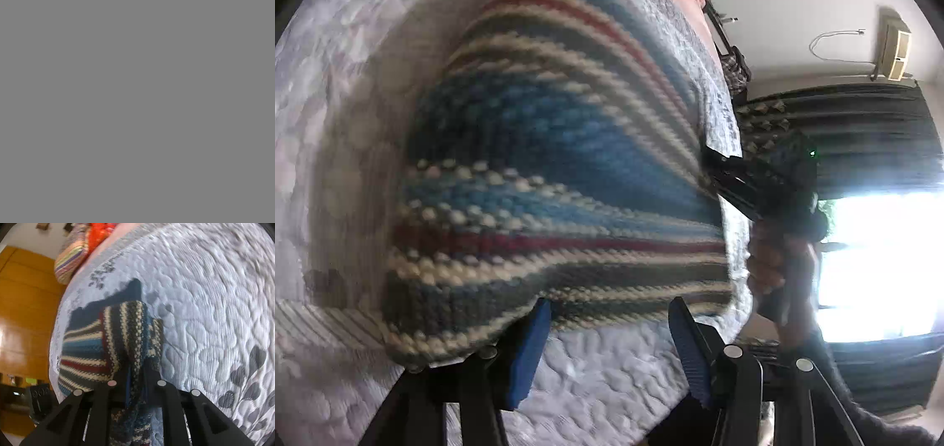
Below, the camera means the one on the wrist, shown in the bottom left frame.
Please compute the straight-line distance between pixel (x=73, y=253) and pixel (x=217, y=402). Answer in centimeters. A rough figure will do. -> About 84cm apart.
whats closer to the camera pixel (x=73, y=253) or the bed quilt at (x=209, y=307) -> The bed quilt at (x=209, y=307) is nearer the lens.
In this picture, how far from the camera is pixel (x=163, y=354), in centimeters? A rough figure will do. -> Its depth is about 13cm.
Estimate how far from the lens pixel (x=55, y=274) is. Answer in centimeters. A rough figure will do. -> 64cm from the camera.
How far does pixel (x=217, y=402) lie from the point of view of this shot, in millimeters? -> About 77mm.
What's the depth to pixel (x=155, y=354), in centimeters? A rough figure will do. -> The depth is 13cm.
